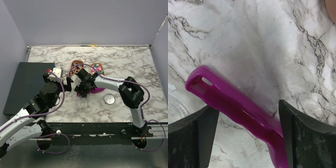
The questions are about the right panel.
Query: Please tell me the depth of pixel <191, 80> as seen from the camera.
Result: 11.3 centimetres
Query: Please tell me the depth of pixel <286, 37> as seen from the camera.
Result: 12.6 centimetres
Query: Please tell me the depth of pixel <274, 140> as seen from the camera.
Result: 13.4 centimetres
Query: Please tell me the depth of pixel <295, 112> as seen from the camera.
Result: 10.2 centimetres
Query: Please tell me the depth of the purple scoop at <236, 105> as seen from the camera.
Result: 12.1 centimetres
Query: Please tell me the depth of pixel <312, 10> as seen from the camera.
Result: 11.7 centimetres
